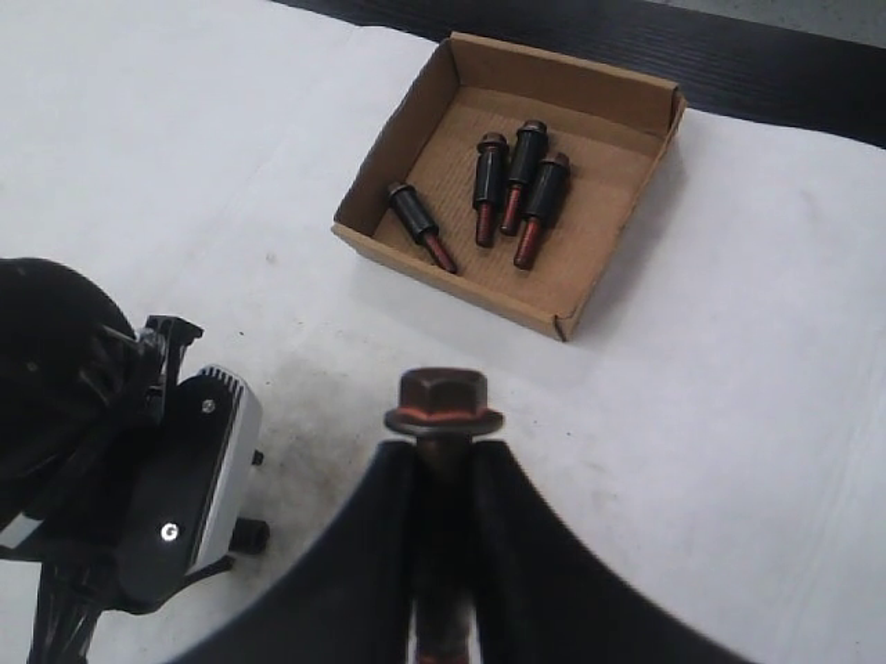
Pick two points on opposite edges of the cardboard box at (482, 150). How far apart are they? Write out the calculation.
Physical span ≈ 16.0 cm
Edge pixels: (399, 108), (625, 222)
Span in pixels = √((625 - 399)² + (222 - 108)²) = 253 px
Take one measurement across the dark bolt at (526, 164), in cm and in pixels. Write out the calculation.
Physical span ≈ 7.6 cm
Edge pixels: (510, 235), (537, 121)
Span in pixels = √((537 - 510)² + (235 - 121)²) = 117 px
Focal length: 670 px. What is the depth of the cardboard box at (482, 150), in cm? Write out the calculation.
Distance from the camera = focal length × physical span / span in pixels = 670 × 16.0 / 253 = 42.4 cm
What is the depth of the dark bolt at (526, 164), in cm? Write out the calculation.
Distance from the camera = focal length × physical span / span in pixels = 670 × 7.6 / 117 = 43.5 cm
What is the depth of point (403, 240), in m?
0.44
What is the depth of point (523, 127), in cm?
42.2
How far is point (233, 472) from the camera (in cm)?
25.4
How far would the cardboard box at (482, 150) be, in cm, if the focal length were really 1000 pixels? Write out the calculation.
Distance from the camera = focal length × physical span / span in pixels = 1000 × 16.0 / 253 = 63.2 cm
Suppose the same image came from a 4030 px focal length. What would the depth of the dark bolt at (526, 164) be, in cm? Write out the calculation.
Distance from the camera = focal length × physical span / span in pixels = 4030 × 7.6 / 117 = 261.8 cm
